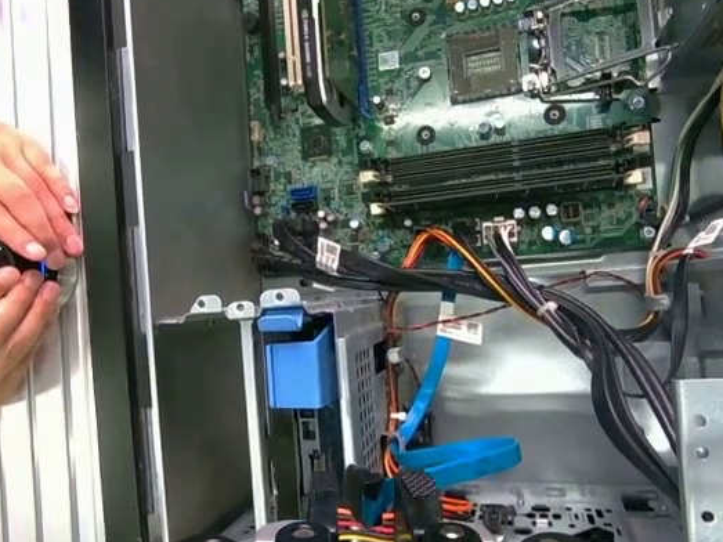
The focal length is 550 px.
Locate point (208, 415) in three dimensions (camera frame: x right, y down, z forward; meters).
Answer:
(-0.086, 0.081, 0.300)

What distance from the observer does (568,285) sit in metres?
0.334

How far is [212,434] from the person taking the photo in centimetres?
30.1

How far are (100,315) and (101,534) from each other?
0.308 metres

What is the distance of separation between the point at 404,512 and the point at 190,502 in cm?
16.1

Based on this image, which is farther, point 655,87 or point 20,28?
point 20,28

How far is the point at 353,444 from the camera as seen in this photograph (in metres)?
0.225

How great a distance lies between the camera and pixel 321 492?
5.65 inches

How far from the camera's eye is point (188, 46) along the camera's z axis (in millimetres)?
296

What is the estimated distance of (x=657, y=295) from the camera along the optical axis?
0.287m

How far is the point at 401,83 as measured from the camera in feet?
1.169

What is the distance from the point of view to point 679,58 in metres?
0.296

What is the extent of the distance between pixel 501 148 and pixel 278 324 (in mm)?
189

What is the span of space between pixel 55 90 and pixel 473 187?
36.4 centimetres

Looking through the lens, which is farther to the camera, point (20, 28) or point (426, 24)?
point (20, 28)

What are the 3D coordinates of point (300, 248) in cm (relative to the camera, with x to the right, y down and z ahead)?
(-3.4, -1.3, 30.4)

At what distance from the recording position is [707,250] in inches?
9.64

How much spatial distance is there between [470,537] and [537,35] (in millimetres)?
302

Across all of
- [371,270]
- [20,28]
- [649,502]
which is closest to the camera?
[371,270]

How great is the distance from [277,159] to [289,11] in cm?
9.9

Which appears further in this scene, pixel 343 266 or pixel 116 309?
pixel 343 266

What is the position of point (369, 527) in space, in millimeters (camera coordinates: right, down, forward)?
(3, 101, 213)

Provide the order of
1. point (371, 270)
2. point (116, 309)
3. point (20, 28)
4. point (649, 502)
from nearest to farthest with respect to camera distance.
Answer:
1. point (116, 309)
2. point (371, 270)
3. point (649, 502)
4. point (20, 28)
